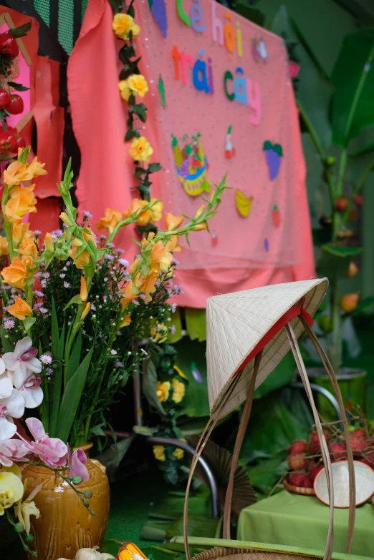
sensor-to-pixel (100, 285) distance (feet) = 8.4
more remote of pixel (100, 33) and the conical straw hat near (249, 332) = pixel (100, 33)
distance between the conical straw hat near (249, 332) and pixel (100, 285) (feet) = 1.7
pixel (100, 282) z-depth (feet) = 8.4
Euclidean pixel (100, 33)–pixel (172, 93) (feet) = 1.4
